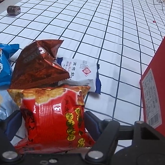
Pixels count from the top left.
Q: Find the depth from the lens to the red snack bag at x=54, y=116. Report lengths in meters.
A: 0.132 meters
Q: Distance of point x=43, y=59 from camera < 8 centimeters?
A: no
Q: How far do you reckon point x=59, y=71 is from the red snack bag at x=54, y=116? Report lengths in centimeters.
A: 8.1 centimeters
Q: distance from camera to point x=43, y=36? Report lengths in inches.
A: 11.9 inches
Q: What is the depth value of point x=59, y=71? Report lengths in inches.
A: 7.7 inches
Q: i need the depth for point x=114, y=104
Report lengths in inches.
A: 9.0 inches
